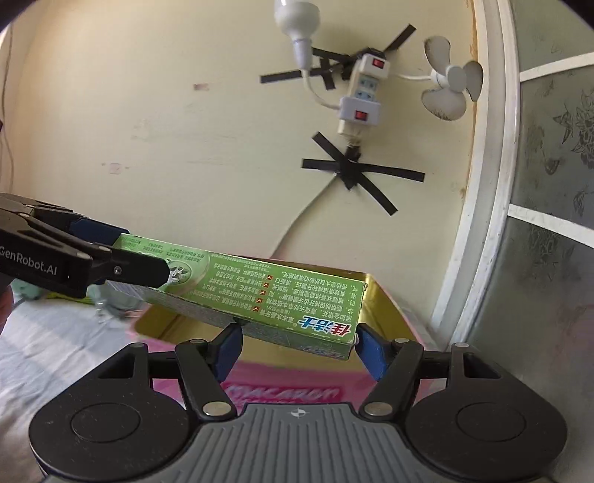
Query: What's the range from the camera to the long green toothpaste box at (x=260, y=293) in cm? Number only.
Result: 14
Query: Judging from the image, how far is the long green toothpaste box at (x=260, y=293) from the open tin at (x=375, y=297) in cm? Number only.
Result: 36
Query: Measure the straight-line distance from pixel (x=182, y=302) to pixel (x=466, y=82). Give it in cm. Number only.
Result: 43
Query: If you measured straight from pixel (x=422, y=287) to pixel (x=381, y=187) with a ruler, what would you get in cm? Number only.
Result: 22
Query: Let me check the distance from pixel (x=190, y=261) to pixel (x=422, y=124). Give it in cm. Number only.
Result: 49
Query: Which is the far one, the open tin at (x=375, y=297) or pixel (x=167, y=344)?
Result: open tin at (x=375, y=297)
